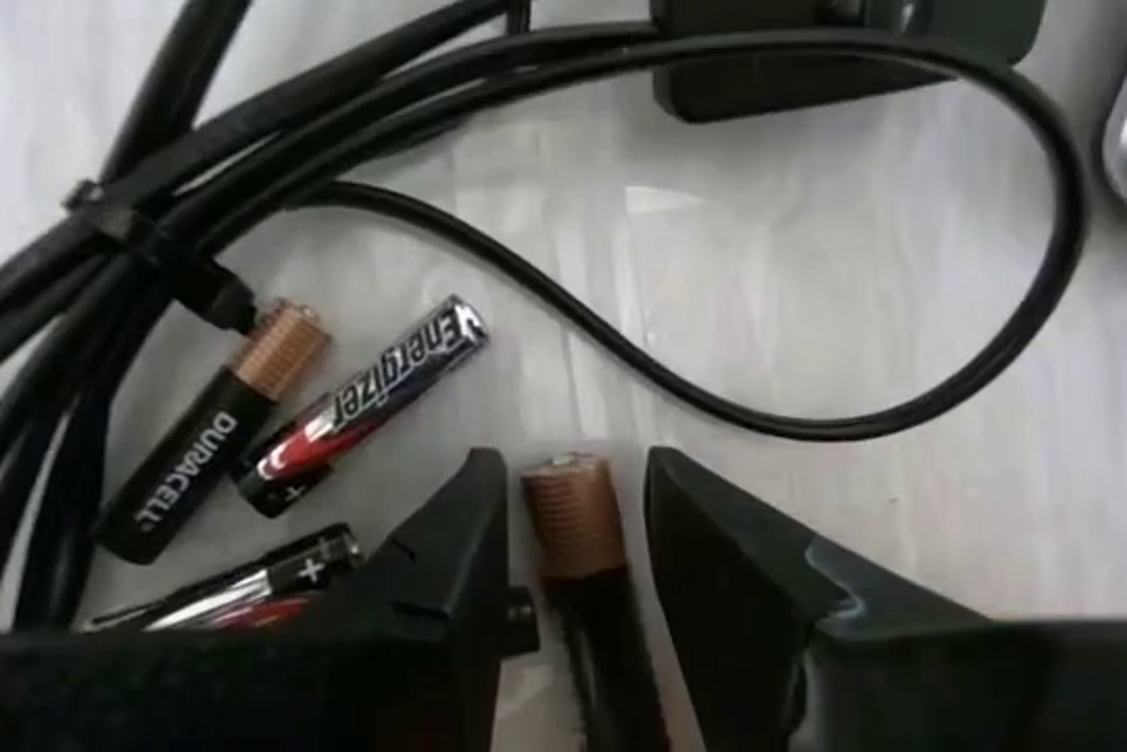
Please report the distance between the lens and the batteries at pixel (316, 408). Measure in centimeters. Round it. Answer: I'd say 10 centimeters.
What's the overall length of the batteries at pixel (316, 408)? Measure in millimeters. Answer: Estimated 44 millimeters.
